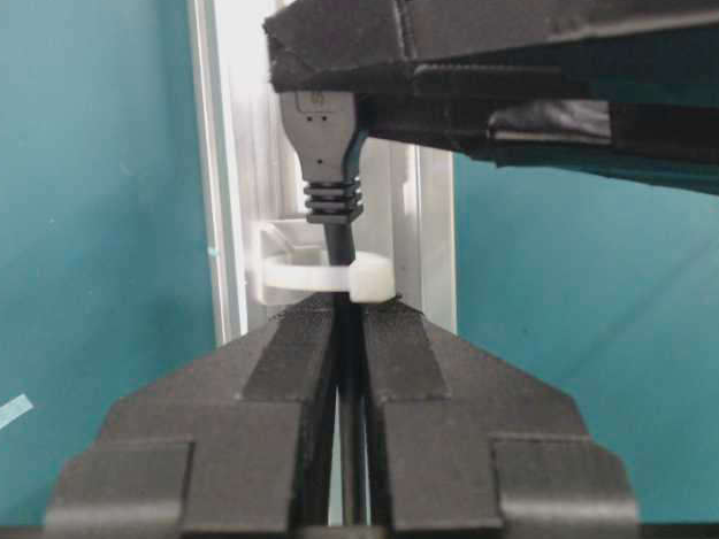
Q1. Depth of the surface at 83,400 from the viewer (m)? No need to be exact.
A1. 0.19 meters

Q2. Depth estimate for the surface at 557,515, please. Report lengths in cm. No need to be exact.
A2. 7 centimeters

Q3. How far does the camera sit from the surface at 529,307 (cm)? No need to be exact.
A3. 24 centimeters

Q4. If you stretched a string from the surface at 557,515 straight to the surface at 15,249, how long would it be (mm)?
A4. 149 millimeters

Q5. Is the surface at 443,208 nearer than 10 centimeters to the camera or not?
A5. no

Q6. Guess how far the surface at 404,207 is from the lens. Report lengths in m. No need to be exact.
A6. 0.20 meters

